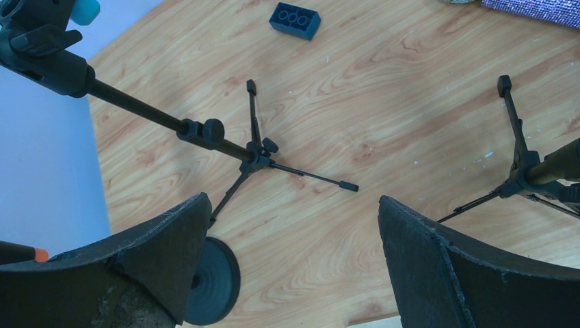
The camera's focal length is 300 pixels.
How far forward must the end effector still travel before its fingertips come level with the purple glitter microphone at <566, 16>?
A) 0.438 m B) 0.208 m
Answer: B) 0.208 m
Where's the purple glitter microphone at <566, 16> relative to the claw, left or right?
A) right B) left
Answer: A) right
